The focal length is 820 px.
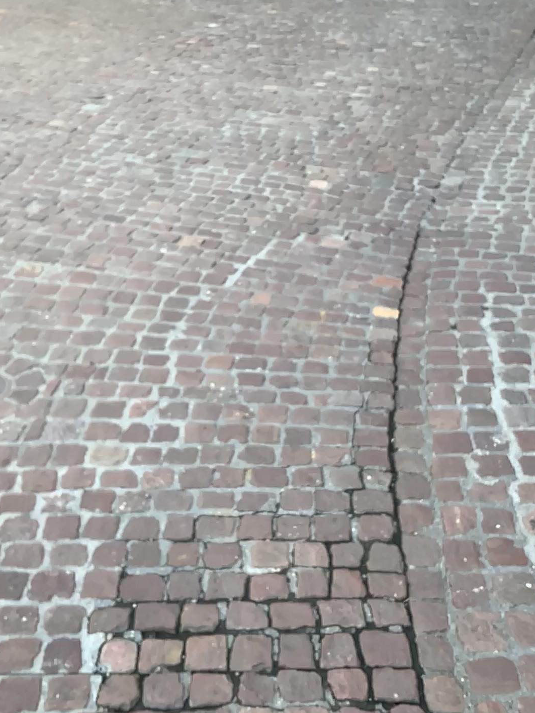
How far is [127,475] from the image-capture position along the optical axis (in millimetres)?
2270

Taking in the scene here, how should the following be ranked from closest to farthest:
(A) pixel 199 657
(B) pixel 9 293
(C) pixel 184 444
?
(A) pixel 199 657 < (C) pixel 184 444 < (B) pixel 9 293

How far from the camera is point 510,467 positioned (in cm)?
226

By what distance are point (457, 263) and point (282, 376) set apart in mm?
1127

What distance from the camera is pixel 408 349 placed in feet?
9.26

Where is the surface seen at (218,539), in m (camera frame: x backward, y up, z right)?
(-2.06, -0.46, -0.12)

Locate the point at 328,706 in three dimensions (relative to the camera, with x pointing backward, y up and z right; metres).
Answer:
(-1.65, -0.70, 0.12)

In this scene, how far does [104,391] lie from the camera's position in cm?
260

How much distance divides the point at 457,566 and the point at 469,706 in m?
0.38

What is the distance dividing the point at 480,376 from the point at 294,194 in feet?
5.73

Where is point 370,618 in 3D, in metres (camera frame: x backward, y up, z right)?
(-1.84, -0.59, 0.23)

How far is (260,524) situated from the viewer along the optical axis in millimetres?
2105

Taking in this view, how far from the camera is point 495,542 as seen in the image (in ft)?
6.63

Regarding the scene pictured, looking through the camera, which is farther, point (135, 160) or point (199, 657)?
point (135, 160)

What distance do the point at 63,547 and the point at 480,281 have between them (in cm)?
197

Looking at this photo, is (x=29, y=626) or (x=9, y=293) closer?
(x=29, y=626)

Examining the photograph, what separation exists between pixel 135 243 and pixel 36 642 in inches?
82.2

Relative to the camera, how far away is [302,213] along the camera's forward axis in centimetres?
386

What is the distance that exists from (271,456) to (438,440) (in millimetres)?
489

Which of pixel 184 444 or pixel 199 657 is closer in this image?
pixel 199 657

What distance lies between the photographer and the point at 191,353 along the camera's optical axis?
280 cm

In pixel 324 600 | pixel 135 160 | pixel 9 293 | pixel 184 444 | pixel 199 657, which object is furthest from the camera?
pixel 135 160

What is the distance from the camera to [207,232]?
366cm
